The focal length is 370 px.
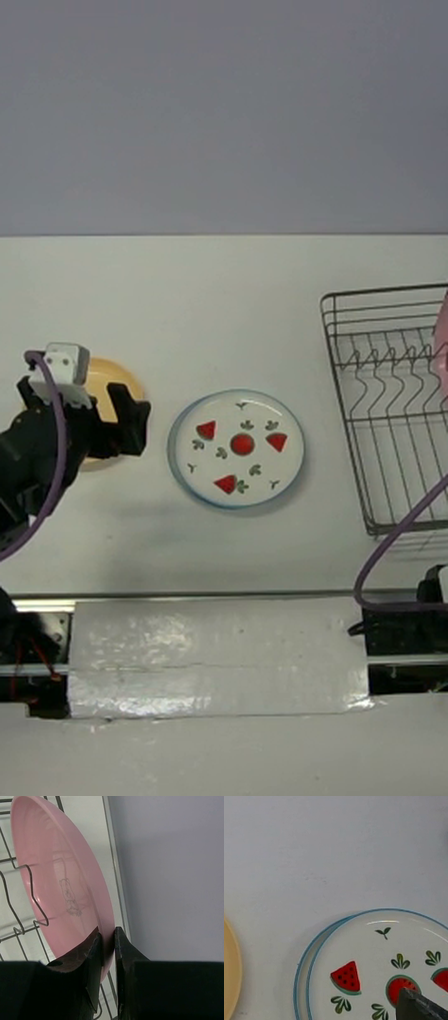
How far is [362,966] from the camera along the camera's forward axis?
38.1 centimetres

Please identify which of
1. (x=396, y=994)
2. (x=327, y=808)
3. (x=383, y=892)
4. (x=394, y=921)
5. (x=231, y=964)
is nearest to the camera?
(x=231, y=964)

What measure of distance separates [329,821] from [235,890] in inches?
6.45

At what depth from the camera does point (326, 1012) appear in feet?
1.137

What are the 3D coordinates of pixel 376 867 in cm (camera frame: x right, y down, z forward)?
(5.0, -4.9, 47.8)

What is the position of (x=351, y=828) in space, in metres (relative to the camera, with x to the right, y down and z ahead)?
(0.020, -0.101, 0.500)

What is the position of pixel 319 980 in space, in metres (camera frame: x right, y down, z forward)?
(-0.017, 0.072, 0.360)

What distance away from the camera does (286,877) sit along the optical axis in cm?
43.0

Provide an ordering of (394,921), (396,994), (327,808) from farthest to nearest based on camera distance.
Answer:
(327,808) → (394,921) → (396,994)

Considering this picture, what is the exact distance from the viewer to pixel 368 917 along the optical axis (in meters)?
0.408

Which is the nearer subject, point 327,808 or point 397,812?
point 327,808

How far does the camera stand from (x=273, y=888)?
16.41 inches

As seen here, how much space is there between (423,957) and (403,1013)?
11.01 inches

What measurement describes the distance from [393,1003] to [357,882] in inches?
6.17

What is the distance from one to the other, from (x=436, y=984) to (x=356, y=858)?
18.3 centimetres

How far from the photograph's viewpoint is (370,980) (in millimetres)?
376

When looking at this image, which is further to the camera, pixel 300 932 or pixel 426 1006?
pixel 300 932

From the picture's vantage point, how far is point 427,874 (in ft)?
1.637

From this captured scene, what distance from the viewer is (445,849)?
20.98 inches

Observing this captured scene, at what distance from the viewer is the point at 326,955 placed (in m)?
0.375

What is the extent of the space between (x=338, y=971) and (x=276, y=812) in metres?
0.224

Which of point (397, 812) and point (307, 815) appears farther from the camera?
point (397, 812)

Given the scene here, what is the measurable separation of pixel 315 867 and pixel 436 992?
19.7 centimetres
